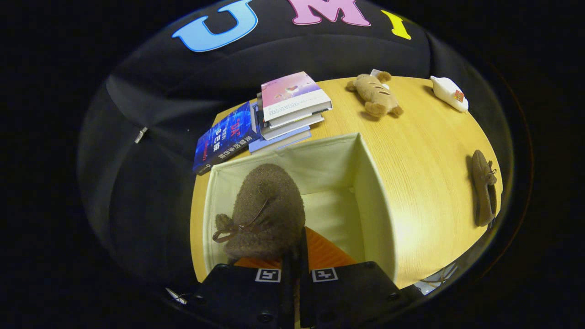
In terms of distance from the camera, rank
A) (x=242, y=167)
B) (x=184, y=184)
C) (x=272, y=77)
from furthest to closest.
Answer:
(x=184, y=184) → (x=272, y=77) → (x=242, y=167)

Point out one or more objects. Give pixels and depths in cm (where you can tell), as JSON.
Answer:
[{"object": "brown plush toy", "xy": [375, 94], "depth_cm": 31.8}, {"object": "open cream fabric box", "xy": [365, 192]}, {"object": "matching shoe", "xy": [483, 188]}, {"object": "brown fuzzy shoe", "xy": [265, 212]}, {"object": "blue book", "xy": [226, 139], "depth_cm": 38.4}]

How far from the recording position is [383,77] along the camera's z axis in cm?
34.5

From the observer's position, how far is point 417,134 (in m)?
0.297

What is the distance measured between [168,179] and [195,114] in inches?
16.16

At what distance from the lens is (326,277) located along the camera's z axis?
0.056 meters

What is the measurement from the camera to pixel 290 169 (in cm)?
21.4

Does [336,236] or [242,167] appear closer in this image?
[242,167]

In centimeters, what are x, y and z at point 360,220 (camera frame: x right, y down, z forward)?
(11.9, 10.8, 24.6)

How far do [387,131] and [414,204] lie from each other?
22.3 centimetres

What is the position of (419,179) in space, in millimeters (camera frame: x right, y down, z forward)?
(271, 24, 246)

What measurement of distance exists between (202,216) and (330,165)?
421mm

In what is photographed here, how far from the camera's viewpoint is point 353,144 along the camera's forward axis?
169 mm

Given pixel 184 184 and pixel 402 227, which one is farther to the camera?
pixel 184 184

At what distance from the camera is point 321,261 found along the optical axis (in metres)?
0.079

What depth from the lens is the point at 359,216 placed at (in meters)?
0.251

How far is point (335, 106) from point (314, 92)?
127 mm

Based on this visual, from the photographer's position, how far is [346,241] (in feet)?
0.771
